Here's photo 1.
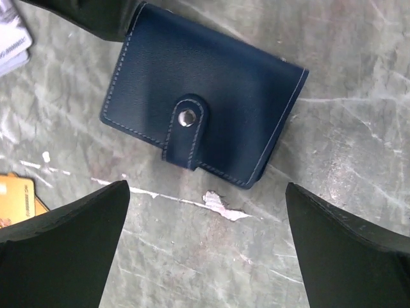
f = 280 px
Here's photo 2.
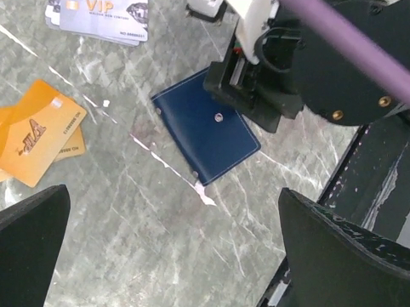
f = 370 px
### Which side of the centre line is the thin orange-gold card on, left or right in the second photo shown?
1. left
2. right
1

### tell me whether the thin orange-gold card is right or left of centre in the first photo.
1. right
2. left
2

